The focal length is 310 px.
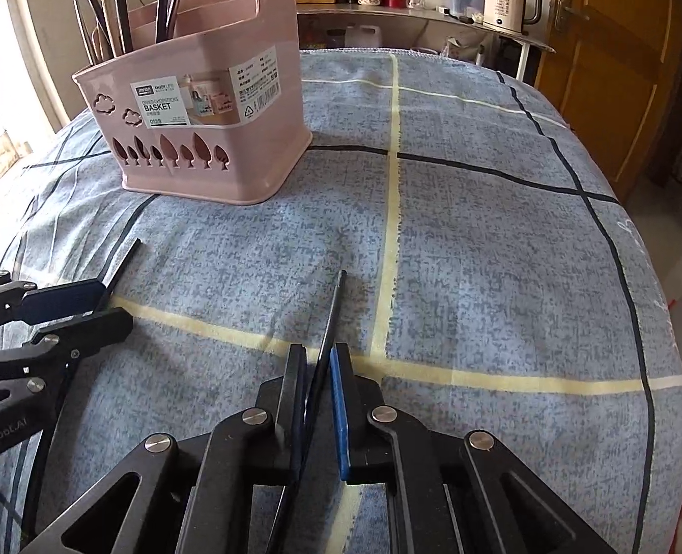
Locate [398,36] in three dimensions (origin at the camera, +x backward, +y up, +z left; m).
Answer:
(-1.113, 1.097, -0.292)

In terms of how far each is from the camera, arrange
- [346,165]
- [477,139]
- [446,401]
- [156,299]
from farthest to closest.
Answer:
[477,139] > [346,165] > [156,299] > [446,401]

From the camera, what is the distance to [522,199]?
18.5 centimetres

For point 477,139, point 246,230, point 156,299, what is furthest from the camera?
point 477,139

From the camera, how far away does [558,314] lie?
0.13m

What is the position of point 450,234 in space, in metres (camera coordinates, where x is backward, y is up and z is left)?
(-0.164, 0.023, -0.061)

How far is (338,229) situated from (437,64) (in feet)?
1.20

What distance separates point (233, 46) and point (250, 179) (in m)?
0.08

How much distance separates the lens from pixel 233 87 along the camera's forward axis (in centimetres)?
12.7

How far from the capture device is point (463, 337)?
0.426ft

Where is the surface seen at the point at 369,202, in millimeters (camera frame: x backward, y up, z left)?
(-180, 43, -17)

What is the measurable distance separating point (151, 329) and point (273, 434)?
0.320 feet

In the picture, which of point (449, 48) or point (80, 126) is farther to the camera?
point (449, 48)

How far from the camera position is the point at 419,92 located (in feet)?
0.97

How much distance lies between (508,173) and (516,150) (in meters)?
0.05

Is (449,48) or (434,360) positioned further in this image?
(449,48)

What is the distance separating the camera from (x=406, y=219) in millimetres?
172

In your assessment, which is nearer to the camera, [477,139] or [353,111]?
[477,139]

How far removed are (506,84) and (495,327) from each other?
0.39m

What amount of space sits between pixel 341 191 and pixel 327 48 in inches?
53.65

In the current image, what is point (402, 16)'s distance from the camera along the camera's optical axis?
754 millimetres

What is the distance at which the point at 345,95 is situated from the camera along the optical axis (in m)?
0.28

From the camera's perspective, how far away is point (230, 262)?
0.515 ft
